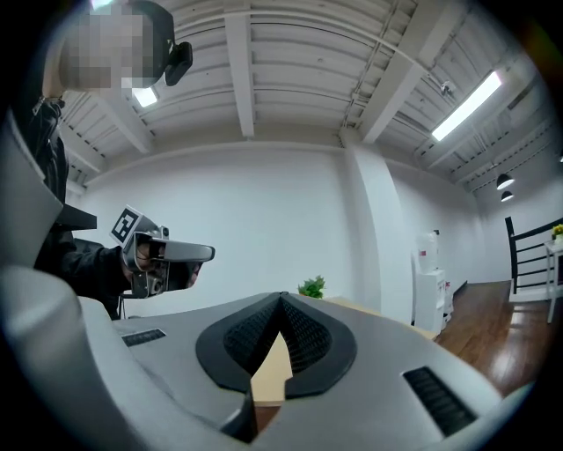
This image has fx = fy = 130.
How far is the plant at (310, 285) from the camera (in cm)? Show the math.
True span ≈ 18.8 cm
Edge pixels: (300, 284), (324, 287)
Apparent span = sqrt((324 - 300)^2 + (287 - 284)^2) = 24 px
Depth = focal length * true span / apparent span = 130 * 18.8 / 24 = 101.8 cm
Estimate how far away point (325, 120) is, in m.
1.88
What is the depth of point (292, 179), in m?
1.82
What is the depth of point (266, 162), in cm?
187.3
